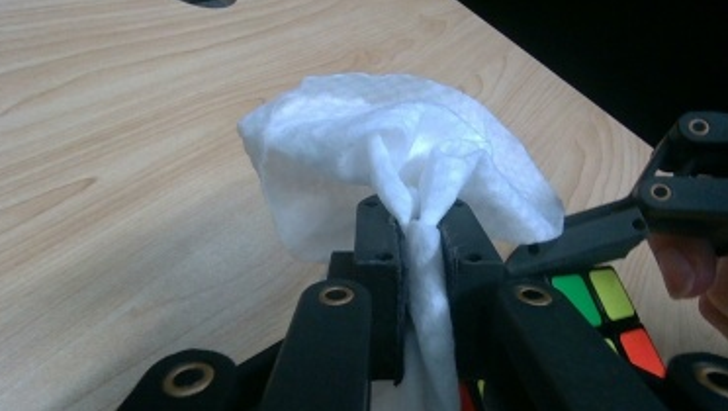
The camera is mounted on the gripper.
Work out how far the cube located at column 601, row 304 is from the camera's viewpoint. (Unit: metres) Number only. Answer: 0.116
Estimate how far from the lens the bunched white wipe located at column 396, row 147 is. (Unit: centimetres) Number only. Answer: 9.7
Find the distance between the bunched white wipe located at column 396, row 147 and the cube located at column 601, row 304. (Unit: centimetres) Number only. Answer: 7.4
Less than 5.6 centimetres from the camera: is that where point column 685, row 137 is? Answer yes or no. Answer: No.
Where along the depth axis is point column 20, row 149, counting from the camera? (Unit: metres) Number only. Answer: 0.169
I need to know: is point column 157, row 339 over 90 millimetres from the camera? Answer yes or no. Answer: Yes.
